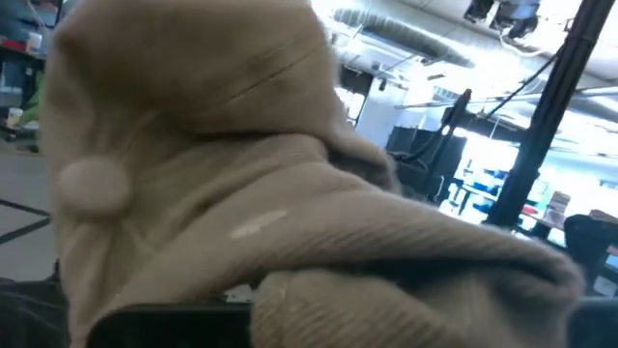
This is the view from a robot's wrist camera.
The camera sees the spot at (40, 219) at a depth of 6 ft.
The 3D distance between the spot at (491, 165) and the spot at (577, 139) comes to 3 ft.
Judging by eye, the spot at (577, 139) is 11 ft from the camera.
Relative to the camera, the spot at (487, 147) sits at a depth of 11 ft.
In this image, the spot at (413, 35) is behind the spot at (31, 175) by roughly 3 ft.
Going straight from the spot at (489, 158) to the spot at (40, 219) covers 13 ft.
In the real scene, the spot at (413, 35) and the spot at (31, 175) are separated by 13 ft, point to point.
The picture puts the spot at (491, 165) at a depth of 11 ft.
